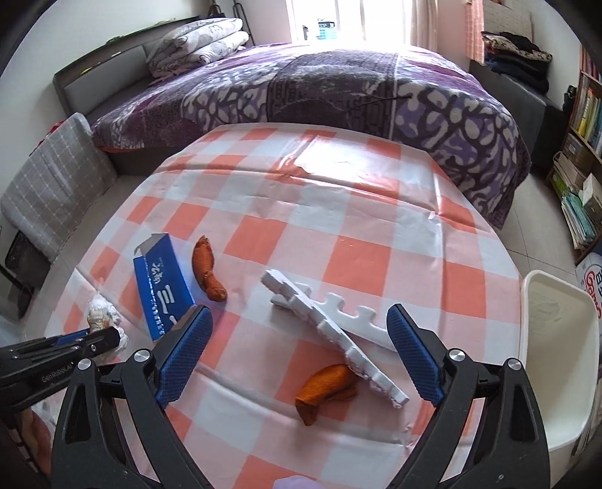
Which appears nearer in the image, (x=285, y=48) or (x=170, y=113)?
(x=170, y=113)

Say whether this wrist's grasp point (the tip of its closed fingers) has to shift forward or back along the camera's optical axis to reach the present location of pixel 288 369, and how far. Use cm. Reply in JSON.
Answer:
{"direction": "forward", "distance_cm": 3.6}

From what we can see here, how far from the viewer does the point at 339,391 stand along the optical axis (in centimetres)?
14.0

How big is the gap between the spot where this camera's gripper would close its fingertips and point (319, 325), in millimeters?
33

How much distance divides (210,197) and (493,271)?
14.18 inches

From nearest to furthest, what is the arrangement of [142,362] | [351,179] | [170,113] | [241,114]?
[142,362]
[351,179]
[241,114]
[170,113]

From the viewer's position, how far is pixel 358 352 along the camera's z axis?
14.3 centimetres

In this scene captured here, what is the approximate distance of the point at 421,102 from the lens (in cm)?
31.6

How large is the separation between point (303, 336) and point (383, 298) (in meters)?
0.076

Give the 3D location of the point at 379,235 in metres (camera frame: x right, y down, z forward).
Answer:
(0.081, -0.011, 0.229)

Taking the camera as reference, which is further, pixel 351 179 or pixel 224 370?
pixel 351 179

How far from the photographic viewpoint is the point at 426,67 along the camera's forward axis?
1.337ft

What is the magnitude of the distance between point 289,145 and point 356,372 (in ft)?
1.068

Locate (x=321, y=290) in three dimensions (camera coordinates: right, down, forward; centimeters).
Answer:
(1.8, 3.9, 20.3)

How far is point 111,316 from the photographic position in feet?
0.483

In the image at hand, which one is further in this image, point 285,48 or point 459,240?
point 285,48

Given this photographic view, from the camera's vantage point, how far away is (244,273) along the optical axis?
22.3cm

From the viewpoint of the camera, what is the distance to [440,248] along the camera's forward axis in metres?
0.212

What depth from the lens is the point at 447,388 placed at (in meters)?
0.054

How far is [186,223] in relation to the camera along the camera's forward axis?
0.902 feet

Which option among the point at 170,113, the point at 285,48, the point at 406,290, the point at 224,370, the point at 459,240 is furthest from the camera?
the point at 285,48

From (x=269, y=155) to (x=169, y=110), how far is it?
0.476 m

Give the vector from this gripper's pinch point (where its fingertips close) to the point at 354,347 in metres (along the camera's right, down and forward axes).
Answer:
(0.036, 0.033, 0.016)

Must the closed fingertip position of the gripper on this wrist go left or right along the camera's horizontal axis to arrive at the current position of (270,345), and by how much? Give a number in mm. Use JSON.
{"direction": "left", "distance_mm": 26}

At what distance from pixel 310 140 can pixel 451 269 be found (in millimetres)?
282

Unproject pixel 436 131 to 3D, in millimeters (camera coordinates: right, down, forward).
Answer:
(240, -202, 325)

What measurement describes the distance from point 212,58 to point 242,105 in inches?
48.27
